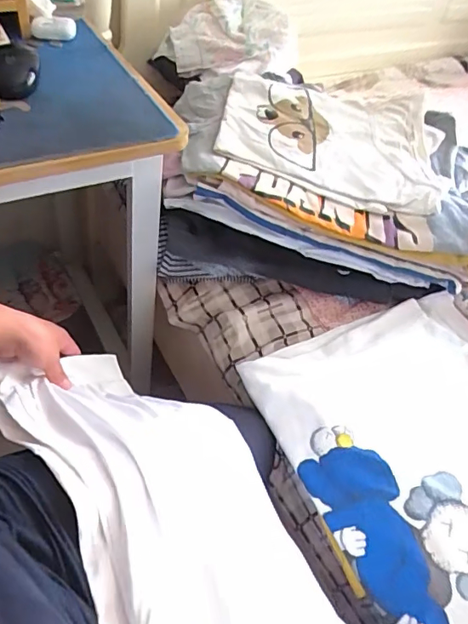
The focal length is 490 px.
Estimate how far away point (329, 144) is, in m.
0.68
